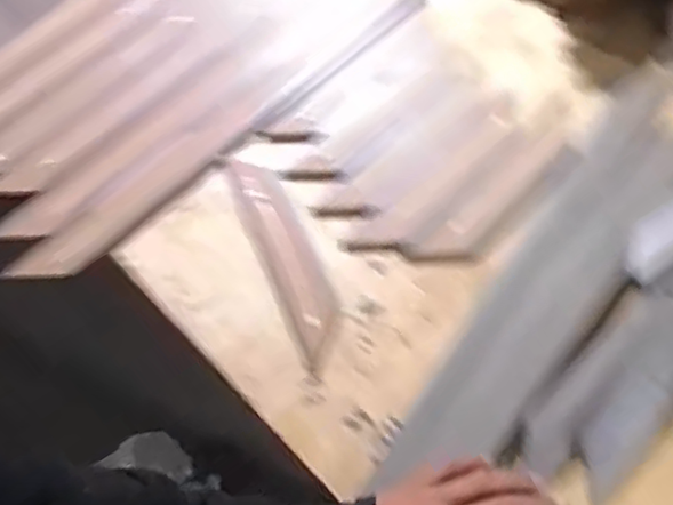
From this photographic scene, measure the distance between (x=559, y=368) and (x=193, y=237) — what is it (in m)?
0.34

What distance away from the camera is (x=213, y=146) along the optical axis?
2.306 feet

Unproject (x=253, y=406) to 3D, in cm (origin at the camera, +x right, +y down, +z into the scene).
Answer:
(-6.9, 12.9, 61.5)

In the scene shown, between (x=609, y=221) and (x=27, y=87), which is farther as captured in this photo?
(x=27, y=87)

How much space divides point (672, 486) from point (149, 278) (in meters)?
0.47

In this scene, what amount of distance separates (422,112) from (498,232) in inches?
5.52

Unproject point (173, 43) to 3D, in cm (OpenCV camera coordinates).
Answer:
(-16.7, -21.4, 74.6)

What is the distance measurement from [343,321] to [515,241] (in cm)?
16.8

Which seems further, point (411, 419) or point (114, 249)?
point (114, 249)

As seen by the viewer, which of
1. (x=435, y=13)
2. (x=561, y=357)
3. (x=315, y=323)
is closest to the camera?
(x=561, y=357)

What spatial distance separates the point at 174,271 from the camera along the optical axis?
66.3 cm

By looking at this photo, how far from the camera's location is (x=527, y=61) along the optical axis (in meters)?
0.70

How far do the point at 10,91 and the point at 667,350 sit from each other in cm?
66.1

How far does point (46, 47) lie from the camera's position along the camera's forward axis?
0.76m

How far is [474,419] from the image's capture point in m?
0.56

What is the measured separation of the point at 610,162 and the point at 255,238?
33.3 cm

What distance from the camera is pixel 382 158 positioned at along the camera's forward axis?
672 millimetres

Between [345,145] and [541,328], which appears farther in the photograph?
[345,145]

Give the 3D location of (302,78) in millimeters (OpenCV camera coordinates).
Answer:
(-34, -174, 718)

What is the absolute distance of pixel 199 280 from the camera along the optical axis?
2.156 feet

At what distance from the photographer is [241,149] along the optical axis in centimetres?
70.2

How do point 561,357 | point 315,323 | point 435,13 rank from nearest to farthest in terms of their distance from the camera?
point 561,357, point 315,323, point 435,13

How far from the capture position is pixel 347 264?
0.65 meters
